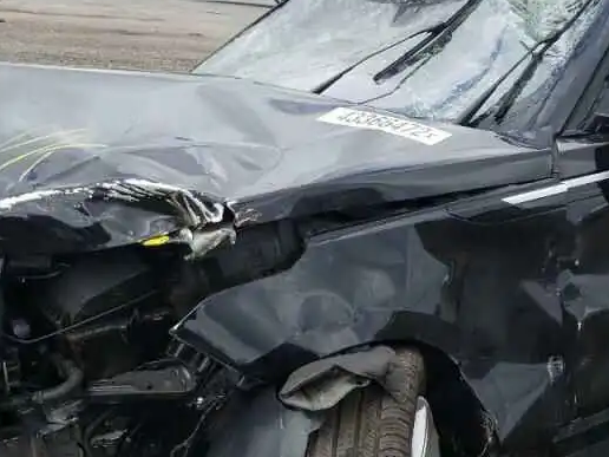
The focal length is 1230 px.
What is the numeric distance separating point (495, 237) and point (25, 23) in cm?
1831

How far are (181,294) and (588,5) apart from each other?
1.54 m

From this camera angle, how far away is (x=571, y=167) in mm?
3136

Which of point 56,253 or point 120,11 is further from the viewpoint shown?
point 120,11

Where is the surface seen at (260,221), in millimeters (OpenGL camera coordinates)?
(-93, 14, -2625)

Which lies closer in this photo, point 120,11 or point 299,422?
point 299,422

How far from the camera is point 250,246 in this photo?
2.66m

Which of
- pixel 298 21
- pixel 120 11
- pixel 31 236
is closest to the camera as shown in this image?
pixel 31 236

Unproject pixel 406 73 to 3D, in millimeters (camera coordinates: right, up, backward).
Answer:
(293, 439, -3538)

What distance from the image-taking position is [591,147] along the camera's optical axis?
3.19 m

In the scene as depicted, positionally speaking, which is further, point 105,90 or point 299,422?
point 105,90

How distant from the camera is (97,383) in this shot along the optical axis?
2.75 meters

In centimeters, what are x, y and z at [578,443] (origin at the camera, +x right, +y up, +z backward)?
(73, -57, -322)

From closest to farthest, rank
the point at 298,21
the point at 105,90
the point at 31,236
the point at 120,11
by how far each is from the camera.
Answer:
the point at 31,236 → the point at 105,90 → the point at 298,21 → the point at 120,11

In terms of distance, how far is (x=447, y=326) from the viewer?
2.84 meters

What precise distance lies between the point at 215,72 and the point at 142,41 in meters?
14.6

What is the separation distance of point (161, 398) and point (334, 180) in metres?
0.62

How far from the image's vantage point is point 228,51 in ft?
14.3

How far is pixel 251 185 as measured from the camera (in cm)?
267

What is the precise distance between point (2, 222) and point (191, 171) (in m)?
0.41

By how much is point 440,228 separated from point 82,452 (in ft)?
3.18

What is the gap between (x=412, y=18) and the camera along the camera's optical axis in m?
3.82

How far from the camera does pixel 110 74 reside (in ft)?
11.3
